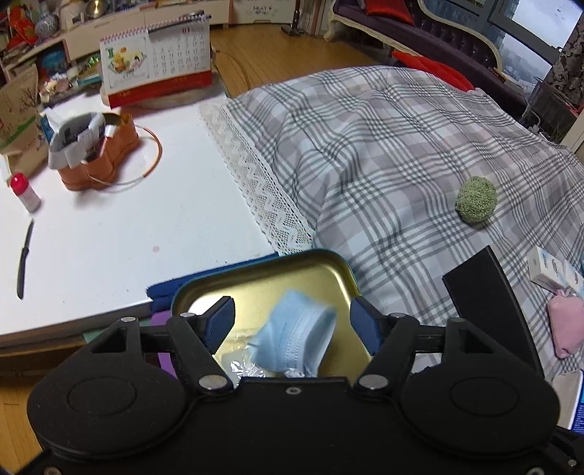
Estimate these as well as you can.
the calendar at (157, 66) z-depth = 42.7 cm
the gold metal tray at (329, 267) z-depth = 32.0 cm
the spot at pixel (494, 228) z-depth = 32.1 cm
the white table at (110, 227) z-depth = 34.2 cm
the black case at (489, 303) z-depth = 21.6 cm
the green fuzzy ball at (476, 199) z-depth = 28.3 cm
